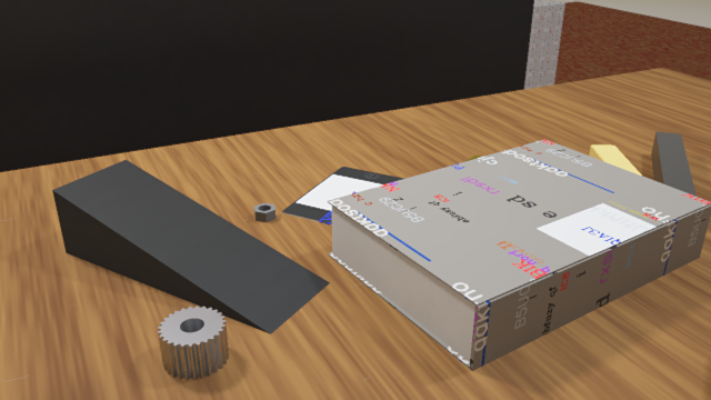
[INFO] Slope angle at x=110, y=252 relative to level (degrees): 90°
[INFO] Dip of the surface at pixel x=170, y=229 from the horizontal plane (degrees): 15°
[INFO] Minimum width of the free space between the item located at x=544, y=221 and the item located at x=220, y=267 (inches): 0.6 inches
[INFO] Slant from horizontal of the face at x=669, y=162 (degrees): 0°
